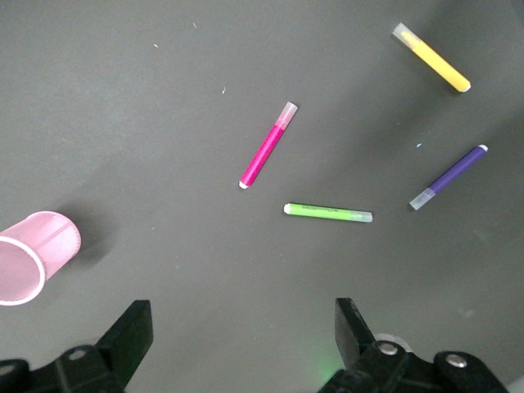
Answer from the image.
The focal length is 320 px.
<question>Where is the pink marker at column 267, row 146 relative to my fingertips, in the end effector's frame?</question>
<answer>right: 1.4 cm / up: 11.2 cm / forward: 28.2 cm</answer>
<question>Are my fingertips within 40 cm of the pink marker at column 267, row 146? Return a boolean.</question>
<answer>true</answer>
